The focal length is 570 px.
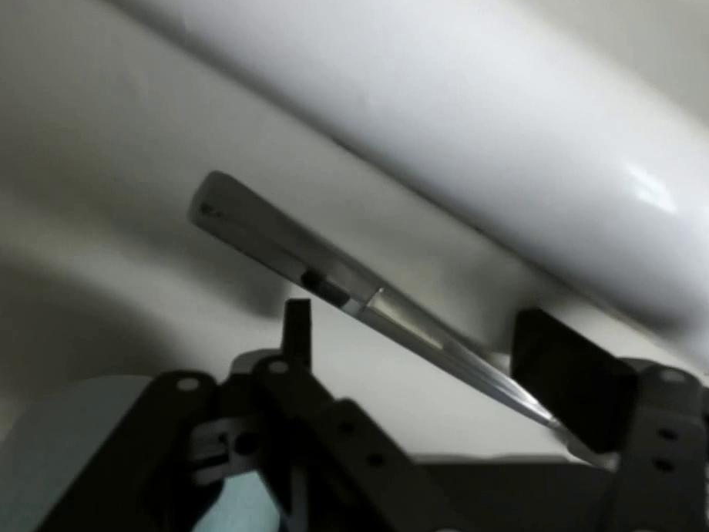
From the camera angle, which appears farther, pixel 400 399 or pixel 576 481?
pixel 400 399

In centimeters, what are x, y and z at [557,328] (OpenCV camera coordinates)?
(5.1, 1.6, 14.7)

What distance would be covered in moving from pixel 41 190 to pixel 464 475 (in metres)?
0.14

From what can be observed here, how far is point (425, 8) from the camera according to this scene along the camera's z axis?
0.11 metres

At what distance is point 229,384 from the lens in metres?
0.12

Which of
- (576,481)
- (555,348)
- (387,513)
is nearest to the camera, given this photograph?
(387,513)

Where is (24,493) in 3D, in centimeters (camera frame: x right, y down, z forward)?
(-7.4, 5.1, 12.2)

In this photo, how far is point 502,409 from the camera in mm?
182

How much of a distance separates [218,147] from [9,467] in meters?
0.10

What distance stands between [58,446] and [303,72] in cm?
10.6

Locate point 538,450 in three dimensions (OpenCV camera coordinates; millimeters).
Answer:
(60, 60, 190)

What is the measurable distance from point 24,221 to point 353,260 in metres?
0.10

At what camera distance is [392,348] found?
0.571ft

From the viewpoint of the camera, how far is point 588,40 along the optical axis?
12.1 cm

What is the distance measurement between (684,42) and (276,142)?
90 millimetres

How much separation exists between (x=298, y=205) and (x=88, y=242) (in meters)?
0.07

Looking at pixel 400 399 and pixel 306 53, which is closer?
pixel 306 53

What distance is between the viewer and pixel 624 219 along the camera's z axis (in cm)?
12.8

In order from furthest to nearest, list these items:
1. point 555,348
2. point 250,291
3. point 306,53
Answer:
point 250,291
point 555,348
point 306,53

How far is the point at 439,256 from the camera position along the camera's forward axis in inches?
6.06

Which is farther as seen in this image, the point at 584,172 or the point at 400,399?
the point at 400,399

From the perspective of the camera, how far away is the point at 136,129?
14.5 centimetres

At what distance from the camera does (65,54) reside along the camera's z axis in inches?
5.39
